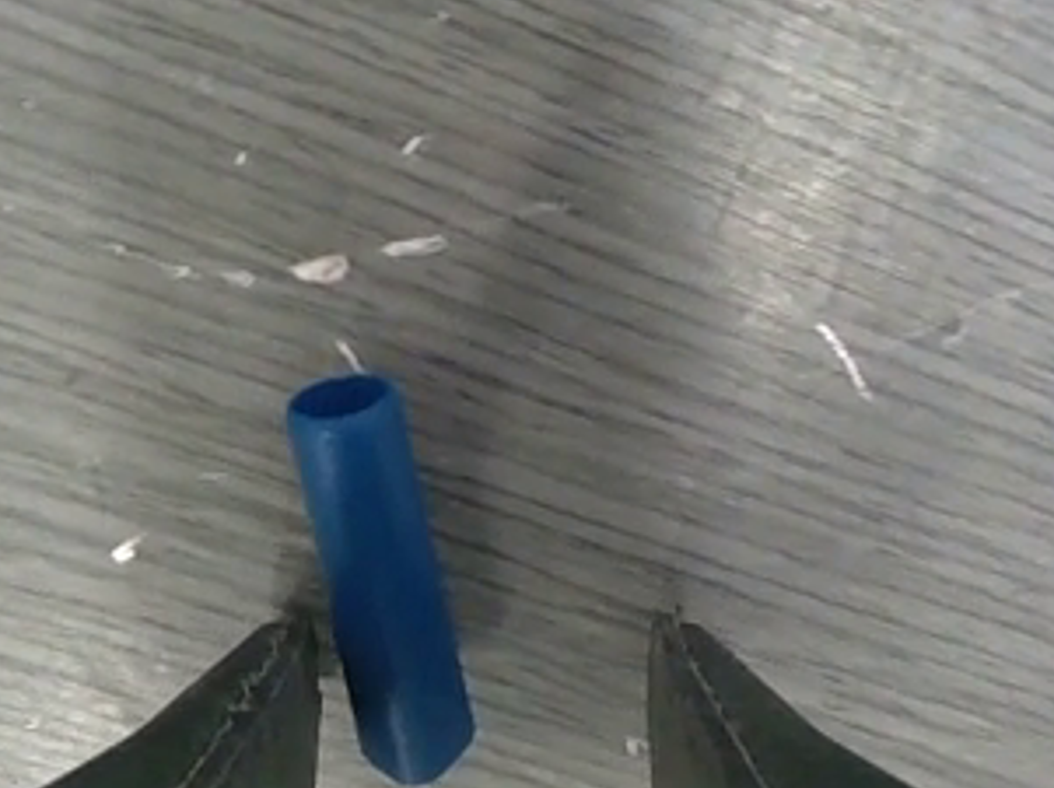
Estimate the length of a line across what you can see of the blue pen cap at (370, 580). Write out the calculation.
Real size ≈ 1.1 cm
Edges: (328, 590), (438, 566)
Apparent size = √((438 - 328)² + (590 - 566)²) = 113 px
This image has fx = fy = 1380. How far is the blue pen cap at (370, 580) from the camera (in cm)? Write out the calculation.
Depth = focal length × real size / apparent size = 1380 × 1.1 / 113 = 13.4 cm
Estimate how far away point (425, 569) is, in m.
0.14
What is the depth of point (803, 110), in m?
0.12
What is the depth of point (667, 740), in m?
0.13
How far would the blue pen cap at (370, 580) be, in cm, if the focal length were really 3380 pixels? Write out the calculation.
Depth = focal length × real size / apparent size = 3380 × 1.1 / 113 = 32.9 cm
